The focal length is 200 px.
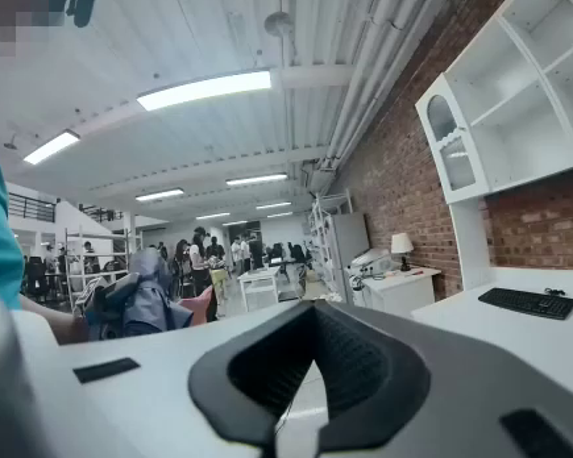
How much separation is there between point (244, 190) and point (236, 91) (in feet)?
10.348

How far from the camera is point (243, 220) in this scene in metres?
4.711

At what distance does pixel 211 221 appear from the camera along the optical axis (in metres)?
4.690

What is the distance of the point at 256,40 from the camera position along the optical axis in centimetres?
122.7

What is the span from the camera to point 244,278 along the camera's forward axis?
118.08 inches

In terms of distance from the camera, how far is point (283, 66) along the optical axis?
1.559m

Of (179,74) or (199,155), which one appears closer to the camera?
(179,74)

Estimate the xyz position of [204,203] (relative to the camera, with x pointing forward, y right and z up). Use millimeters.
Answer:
(4530, -1917, 572)

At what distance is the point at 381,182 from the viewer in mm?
2201

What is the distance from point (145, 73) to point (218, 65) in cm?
69.8

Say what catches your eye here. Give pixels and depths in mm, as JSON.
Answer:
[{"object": "umbrella", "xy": [137, 304], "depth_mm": 268}]

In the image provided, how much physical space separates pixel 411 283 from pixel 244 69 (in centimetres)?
240.9

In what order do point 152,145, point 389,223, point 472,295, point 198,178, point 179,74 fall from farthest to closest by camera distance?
point 198,178 > point 152,145 > point 389,223 > point 179,74 > point 472,295

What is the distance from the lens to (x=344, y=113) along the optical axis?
6.113 ft

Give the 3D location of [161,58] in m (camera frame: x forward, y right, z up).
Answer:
(1.231, -1.139, 1.411)

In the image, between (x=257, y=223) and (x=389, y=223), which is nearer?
(x=389, y=223)

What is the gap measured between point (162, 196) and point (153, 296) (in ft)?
14.523

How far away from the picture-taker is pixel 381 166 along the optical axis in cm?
212.1
